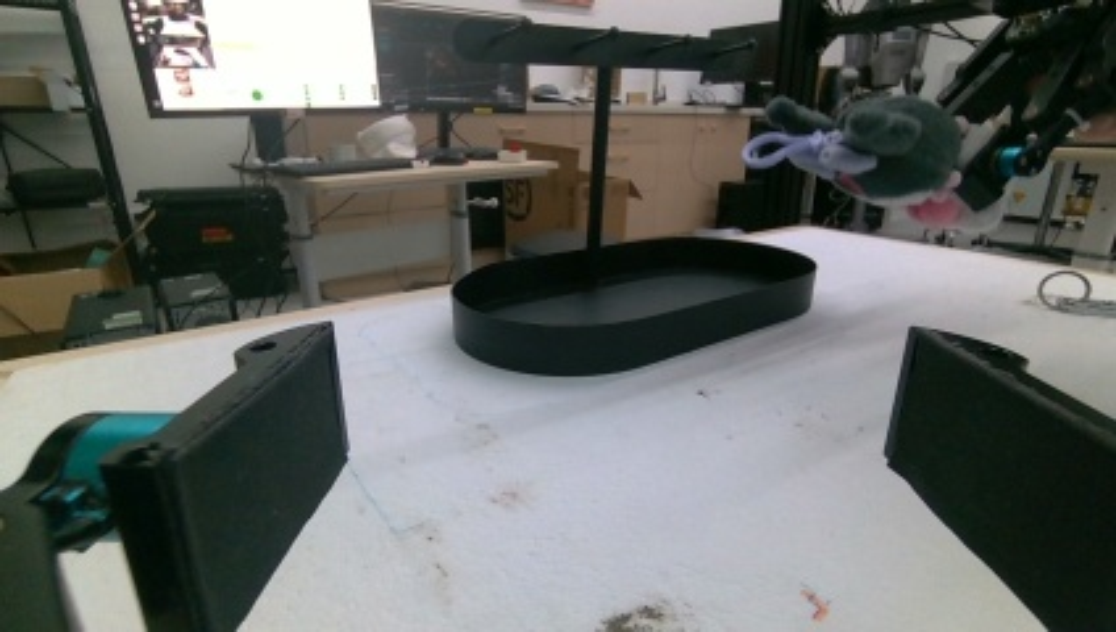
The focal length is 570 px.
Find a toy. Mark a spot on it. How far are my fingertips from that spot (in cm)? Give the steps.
Where the fingertips would meet: at (607, 353), depth ≈ 11.4 cm
Toy: at (885, 151), depth ≈ 27.9 cm
Ahead = object depth - fingertip depth = 27.9 - 11.4 = 16.5 cm
Right of the fingertips ≈ 15.1 cm
Down from the fingertips ≈ -8.8 cm
Distance = √(ahead² + right² + down²) = √(16.5² + 15.1² + (-8.8)²) = 24.0 cm
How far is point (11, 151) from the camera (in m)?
2.314
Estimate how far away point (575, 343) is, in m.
0.311
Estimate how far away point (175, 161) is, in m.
2.502
